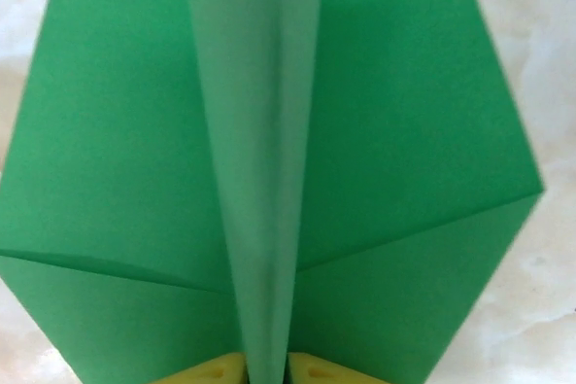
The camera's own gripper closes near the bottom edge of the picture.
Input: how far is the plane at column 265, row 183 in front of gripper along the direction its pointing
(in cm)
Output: around 1.5 cm
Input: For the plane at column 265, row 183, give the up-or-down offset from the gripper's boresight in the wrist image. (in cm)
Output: up: 4.3 cm
